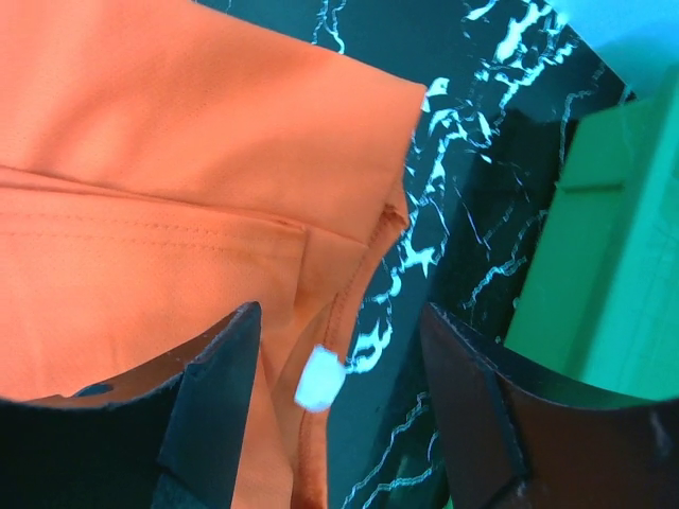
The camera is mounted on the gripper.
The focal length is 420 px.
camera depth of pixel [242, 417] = 120 millimeters.
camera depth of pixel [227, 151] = 157 millimeters.
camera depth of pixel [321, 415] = 187 millimeters.
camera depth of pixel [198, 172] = 154 millimeters.
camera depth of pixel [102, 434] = 52 millimeters.
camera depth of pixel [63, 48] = 136 millimeters.
